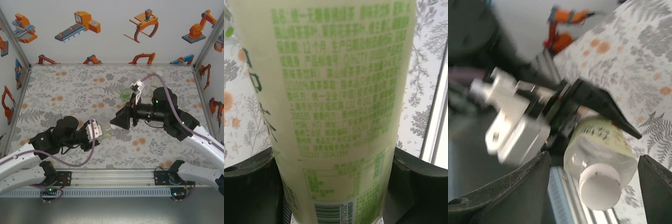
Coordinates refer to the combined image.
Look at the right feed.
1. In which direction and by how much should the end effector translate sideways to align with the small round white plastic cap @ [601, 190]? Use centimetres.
0.5 cm to the right
